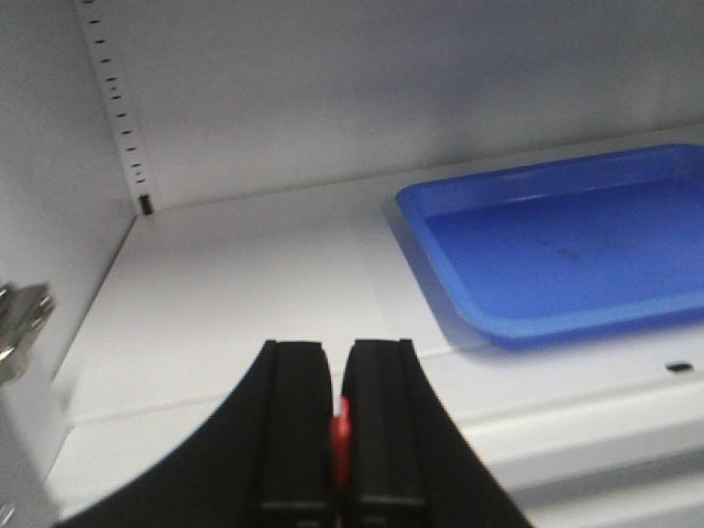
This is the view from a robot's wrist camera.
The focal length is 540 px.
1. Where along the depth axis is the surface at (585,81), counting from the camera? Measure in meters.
0.677 meters
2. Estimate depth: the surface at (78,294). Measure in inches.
18.2 inches
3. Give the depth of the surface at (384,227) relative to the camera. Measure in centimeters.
55.2 centimeters
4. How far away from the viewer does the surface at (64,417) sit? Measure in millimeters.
340 millimeters
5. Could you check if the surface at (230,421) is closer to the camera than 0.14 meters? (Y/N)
Y
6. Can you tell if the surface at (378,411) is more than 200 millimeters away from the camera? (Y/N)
N
